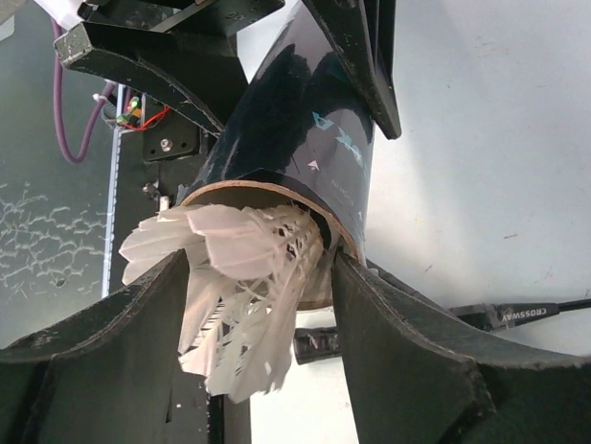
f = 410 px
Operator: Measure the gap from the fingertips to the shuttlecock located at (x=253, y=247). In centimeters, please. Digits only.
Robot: 2.5
